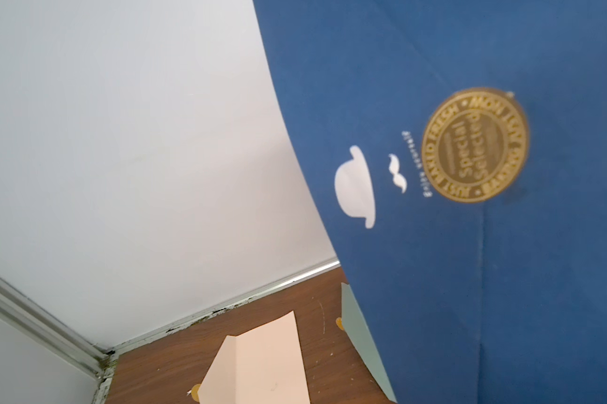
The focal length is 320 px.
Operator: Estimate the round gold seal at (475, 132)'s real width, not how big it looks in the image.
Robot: It measures about 2.4 centimetres.
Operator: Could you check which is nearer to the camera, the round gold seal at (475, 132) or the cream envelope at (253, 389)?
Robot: the round gold seal
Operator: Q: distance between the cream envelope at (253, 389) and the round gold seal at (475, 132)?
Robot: Straight line: 48.4 centimetres.
